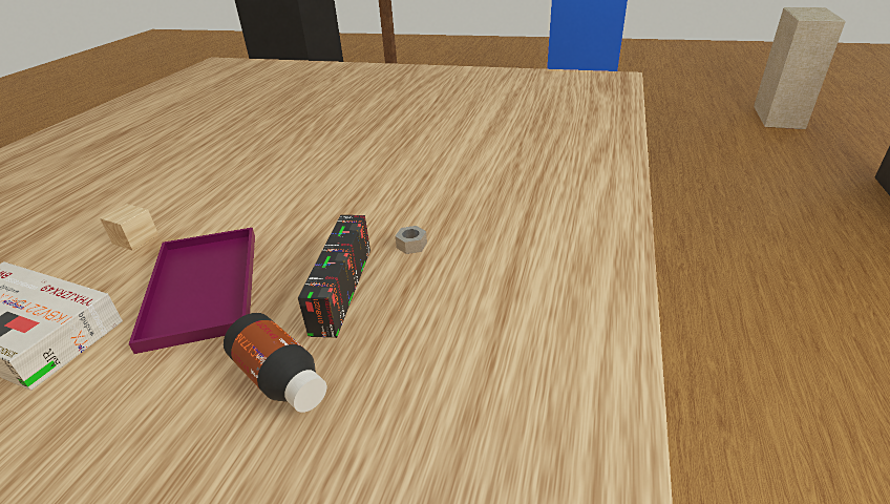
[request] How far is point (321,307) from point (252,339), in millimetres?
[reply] 67 millimeters
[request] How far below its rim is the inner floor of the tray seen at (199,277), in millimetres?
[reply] 10 millimeters
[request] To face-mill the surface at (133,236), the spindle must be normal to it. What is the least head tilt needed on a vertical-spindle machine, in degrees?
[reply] 89 deg
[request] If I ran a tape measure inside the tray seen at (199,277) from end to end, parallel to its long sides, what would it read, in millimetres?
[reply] 171 millimeters
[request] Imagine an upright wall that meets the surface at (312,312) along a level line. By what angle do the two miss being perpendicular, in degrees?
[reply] 90 deg
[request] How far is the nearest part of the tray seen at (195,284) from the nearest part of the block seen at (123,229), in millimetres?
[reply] 40 millimeters
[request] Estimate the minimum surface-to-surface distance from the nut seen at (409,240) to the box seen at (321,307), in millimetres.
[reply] 30 millimeters
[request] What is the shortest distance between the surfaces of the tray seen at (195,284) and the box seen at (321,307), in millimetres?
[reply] 62 millimeters
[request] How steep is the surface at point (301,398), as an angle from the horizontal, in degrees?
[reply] 89 deg
